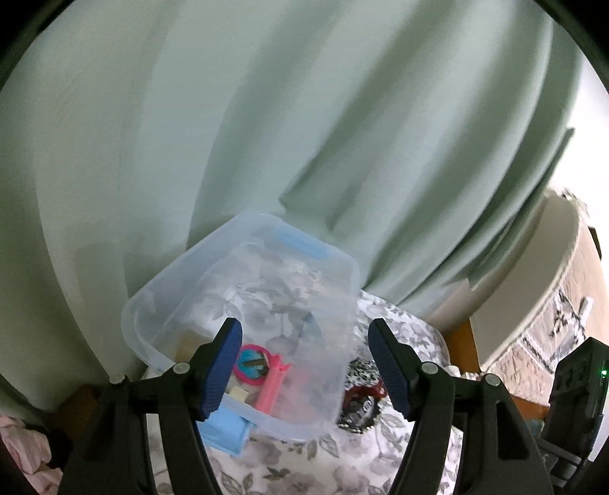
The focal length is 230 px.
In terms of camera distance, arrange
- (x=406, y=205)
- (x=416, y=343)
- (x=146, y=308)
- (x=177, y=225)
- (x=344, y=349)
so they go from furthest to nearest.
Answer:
(x=416, y=343) > (x=406, y=205) > (x=177, y=225) > (x=344, y=349) > (x=146, y=308)

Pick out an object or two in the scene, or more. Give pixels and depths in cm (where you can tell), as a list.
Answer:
- clear plastic container (244,282)
- green curtain (267,114): 34.3 cm

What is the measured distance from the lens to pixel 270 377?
31.8 centimetres

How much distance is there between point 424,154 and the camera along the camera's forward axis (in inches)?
15.32

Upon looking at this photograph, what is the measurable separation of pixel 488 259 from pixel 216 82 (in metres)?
0.640

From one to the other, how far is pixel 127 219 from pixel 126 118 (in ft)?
0.424

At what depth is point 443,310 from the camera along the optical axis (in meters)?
0.603

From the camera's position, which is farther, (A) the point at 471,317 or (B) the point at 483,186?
(A) the point at 471,317

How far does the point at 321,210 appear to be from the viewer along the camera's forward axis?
0.516 m

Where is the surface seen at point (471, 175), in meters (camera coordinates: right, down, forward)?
(0.341, -0.175, 0.358)

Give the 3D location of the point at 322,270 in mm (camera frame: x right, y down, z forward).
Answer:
(34, 15, 410)

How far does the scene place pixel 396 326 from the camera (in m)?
0.568

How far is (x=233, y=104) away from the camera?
1.041 feet

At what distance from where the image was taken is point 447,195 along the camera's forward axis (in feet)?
1.352

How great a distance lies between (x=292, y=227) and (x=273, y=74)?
0.270 meters

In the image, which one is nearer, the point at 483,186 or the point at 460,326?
the point at 483,186

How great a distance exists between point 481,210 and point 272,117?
459 millimetres

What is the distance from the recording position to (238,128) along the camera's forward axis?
0.353 metres
